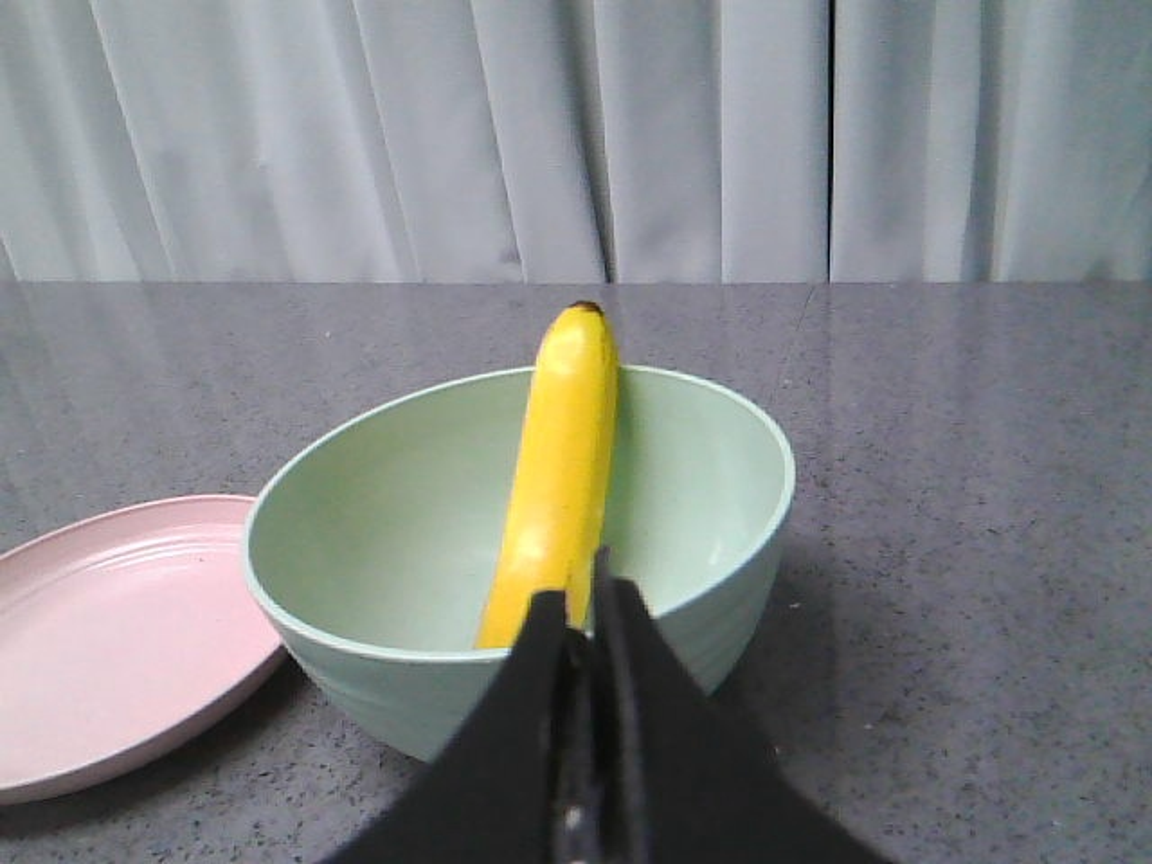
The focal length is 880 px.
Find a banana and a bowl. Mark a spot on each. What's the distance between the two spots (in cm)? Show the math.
Banana: pixel (553, 521), depth: about 35.3 cm
Bowl: pixel (373, 531), depth: about 38.6 cm
Offset across the image: about 7.9 cm
Depth offset = 38.6 - 35.3 = 3.3 cm
Straight-line distance = sqrt(offset across the image^2 + depth offset^2) = sqrt(7.9^2 + 3.3^2) = 8.6 cm
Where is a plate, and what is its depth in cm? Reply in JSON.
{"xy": [137, 638], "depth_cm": 42.2}
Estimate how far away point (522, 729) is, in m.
0.080
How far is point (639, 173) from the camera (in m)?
0.766
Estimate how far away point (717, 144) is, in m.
0.744
